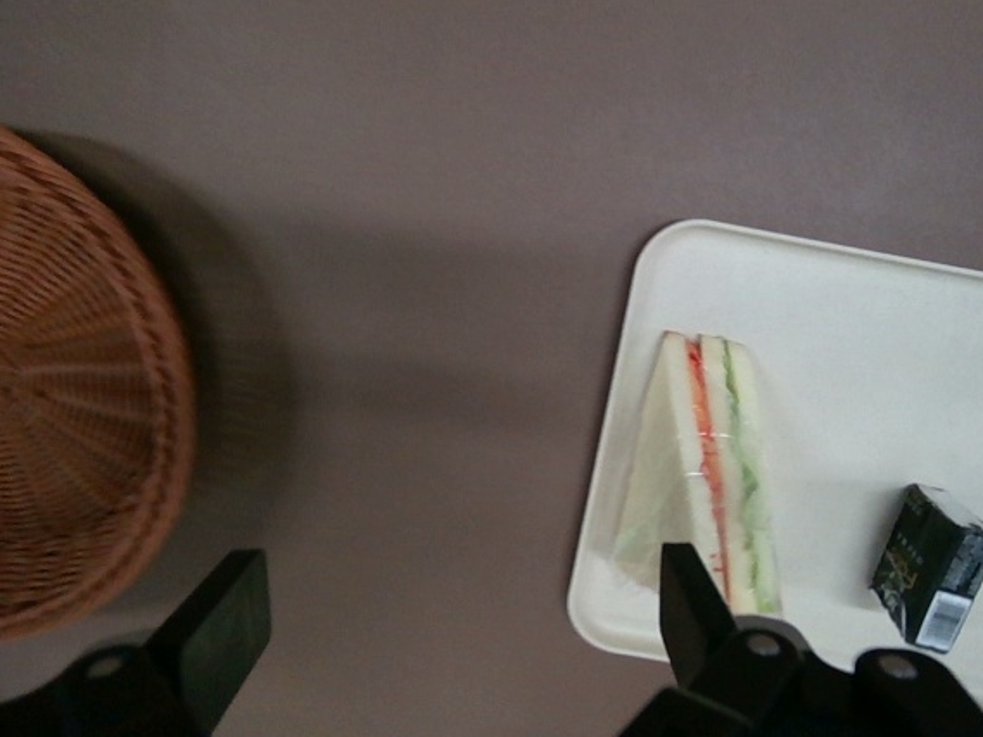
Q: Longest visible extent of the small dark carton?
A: About 3.1 in.
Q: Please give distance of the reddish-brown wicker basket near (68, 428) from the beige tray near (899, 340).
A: About 19.2 in.
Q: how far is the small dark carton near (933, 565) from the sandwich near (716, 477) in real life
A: About 5.9 in.
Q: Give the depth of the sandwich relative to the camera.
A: About 11.8 in.
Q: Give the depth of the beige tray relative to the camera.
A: About 14.9 in.
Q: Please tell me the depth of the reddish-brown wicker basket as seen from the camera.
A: About 15.5 in.
